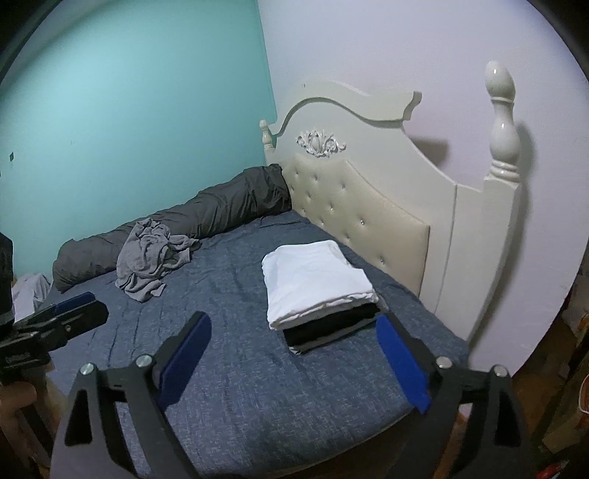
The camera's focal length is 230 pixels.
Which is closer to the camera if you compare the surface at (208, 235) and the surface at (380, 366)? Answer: surface at (380, 366)
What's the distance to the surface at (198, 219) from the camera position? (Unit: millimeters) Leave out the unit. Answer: 1183
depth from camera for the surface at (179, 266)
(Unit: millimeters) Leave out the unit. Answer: 1009
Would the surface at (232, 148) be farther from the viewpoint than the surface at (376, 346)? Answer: Yes
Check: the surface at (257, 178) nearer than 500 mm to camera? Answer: No
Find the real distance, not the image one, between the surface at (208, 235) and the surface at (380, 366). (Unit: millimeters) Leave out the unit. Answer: 1101
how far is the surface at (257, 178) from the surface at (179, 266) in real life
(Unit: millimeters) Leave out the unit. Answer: 633
